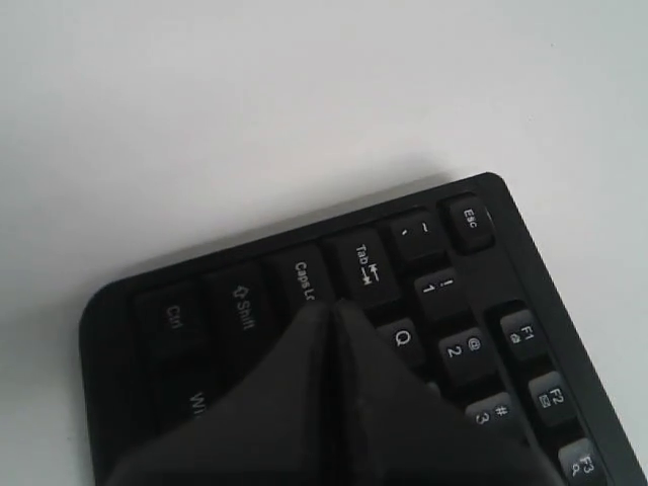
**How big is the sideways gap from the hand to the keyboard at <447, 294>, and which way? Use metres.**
0.036 m to the right, more or less.

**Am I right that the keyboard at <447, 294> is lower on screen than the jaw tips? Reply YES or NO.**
NO.

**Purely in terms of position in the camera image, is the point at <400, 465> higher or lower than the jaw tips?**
In the camera image, the point at <400, 465> appears lower than the jaw tips.

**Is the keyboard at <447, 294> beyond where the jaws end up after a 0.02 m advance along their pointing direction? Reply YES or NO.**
YES

